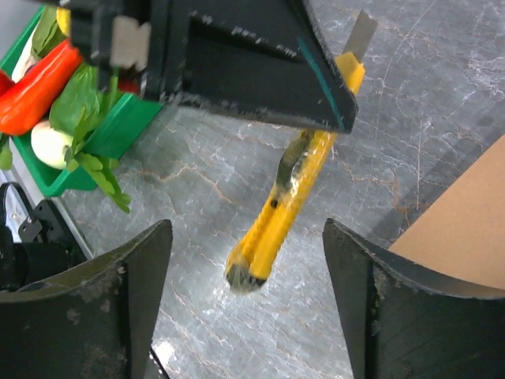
**If the camera had to dodge the brown cardboard box located at 456,240, which way should it dodge, right or left?**
left

**If every pixel's y were replaced by height minus y, which side would the green plastic crate located at 132,114 land on, left or right?**
left

**If the camera panned left, would the brown cardboard box located at 456,240's distance from the centre of the view grow?**
yes

